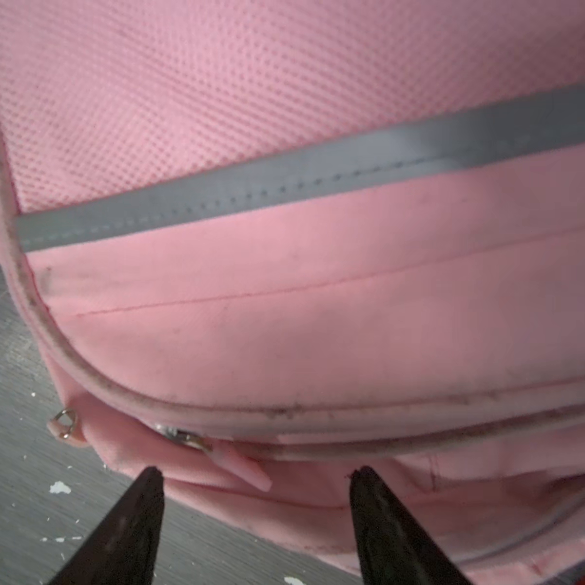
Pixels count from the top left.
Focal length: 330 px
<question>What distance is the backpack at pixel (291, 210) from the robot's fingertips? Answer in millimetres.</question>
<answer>around 72mm</answer>
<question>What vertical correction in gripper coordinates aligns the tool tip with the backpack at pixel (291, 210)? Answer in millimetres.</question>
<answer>up: 70mm</answer>
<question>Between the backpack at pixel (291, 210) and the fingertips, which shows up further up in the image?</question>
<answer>the backpack at pixel (291, 210)</answer>
